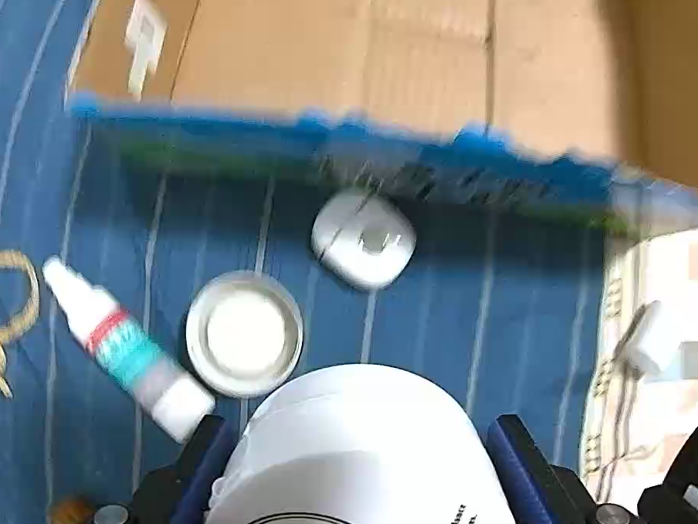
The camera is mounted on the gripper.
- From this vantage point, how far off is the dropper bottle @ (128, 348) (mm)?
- approx. 264 millimetres
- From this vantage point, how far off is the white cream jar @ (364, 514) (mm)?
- approx. 79 millimetres
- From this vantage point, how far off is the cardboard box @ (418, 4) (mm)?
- approx. 289 millimetres
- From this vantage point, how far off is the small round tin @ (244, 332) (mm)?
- approx. 272 millimetres
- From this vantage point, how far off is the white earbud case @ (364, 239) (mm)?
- approx. 279 millimetres
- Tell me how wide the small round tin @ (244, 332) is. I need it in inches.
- approx. 2.7 inches
